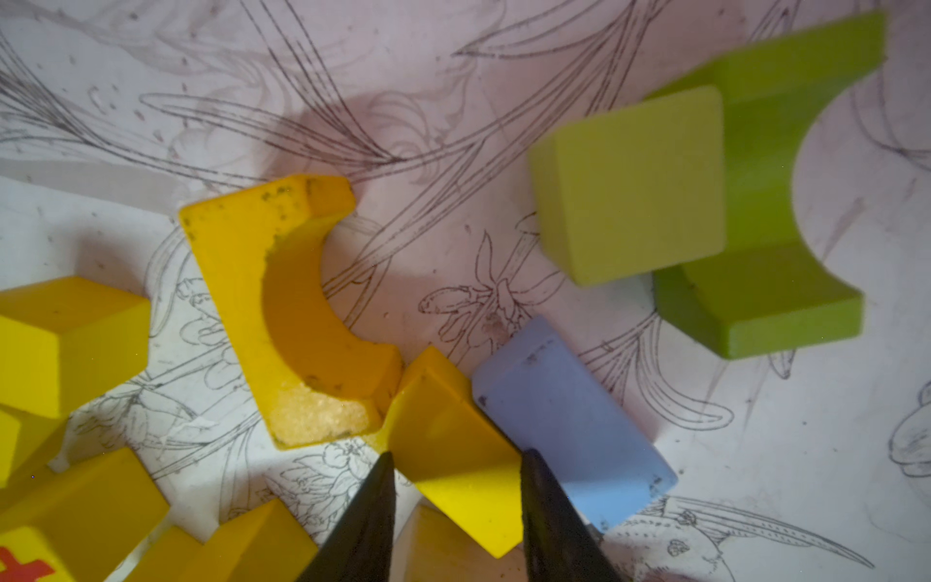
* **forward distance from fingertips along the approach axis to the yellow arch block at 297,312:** 10 mm
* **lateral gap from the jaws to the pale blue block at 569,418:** 31 mm right
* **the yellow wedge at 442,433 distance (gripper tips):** 12 mm
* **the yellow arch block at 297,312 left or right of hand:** Left
